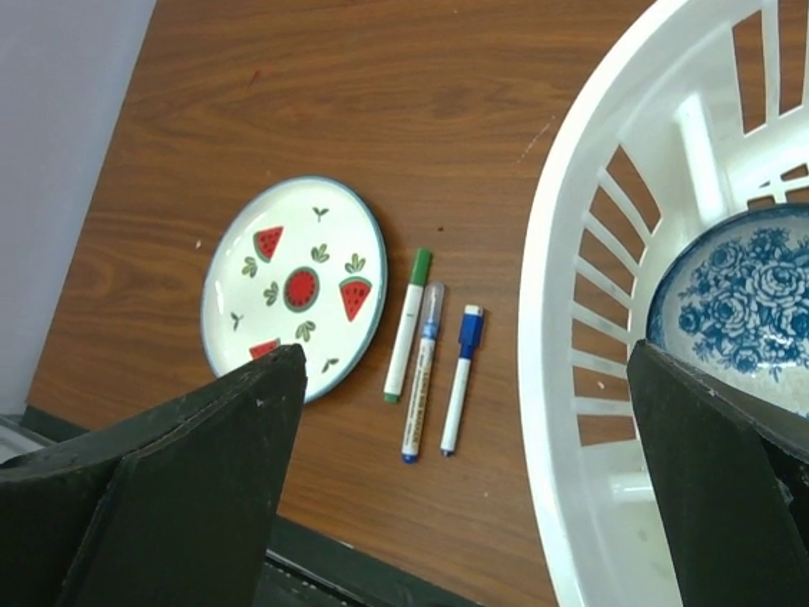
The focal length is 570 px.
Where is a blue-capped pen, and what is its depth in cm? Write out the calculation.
Position in the image: (473, 322)
Opposite edges: (446, 456), (476, 306)
Size in the image = √((476 − 446)² + (456 − 306)²) = 153 px
True size ≈ 11.1 cm
Depth = focal length × true size / size in the image = 570 × 11.1 / 153 = 41.4 cm
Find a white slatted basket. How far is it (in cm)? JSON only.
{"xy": [660, 130], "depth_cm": 28.5}
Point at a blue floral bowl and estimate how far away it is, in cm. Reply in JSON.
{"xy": [791, 301], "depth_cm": 28.0}
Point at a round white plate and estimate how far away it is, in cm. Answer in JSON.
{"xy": [297, 274], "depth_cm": 50.4}
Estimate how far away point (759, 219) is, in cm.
26.3
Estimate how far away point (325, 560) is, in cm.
43.8
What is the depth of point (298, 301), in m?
0.496
